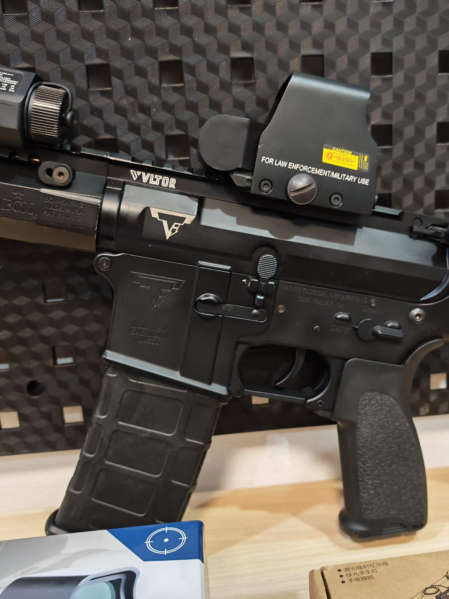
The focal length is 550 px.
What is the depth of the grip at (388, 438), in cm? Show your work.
Edges: (385, 362), (368, 537)
Actual size ≈ 10.4 cm
Size in the image = √((385 - 368)² + (537 - 362)²) = 176 px
Distance = focal length × actual size / size in the image = 550 × 10.4 / 176 = 32.5 cm
